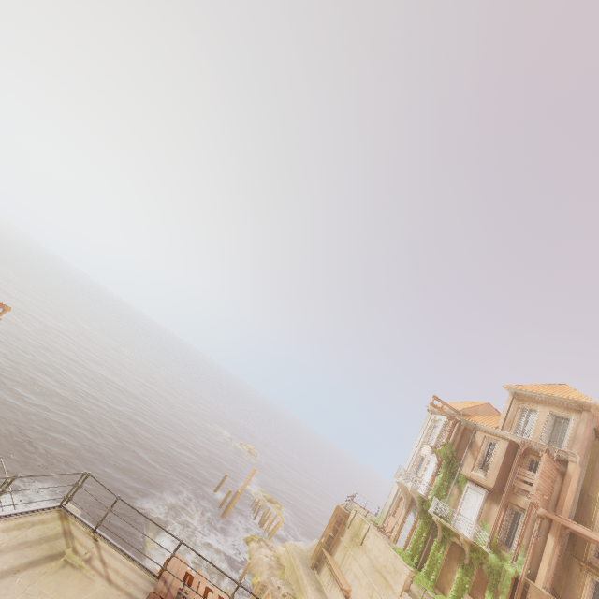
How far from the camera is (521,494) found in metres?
21.6

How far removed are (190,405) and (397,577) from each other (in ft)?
228

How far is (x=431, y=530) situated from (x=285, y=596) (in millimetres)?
12315

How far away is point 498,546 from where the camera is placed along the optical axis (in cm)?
2052

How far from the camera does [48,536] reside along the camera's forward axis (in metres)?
7.34

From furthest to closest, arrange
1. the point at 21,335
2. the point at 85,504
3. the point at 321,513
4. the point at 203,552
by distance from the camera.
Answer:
the point at 321,513 → the point at 21,335 → the point at 203,552 → the point at 85,504

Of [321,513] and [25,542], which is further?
[321,513]

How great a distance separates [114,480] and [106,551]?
77.6 ft

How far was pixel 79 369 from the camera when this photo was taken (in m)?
48.8

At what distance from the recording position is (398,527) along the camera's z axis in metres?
27.2

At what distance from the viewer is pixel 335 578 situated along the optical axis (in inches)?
895

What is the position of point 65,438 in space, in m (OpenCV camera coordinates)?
(-21.76, 12.90, 27.80)

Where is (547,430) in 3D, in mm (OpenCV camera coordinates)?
(18675, 9920, 22594)

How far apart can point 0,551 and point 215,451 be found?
53.8m

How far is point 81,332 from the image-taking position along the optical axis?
77312mm

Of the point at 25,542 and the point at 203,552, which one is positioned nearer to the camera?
the point at 25,542

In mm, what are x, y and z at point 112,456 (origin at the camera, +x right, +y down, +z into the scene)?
(-18849, 15826, 30234)

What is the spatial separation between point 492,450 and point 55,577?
92.7 feet

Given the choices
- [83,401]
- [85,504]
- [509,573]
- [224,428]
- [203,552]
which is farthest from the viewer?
[224,428]

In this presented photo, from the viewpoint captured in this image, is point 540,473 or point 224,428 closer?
point 540,473

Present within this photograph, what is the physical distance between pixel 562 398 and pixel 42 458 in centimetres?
4023

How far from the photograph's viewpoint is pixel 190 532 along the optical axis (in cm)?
2516

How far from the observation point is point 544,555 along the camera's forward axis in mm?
18406
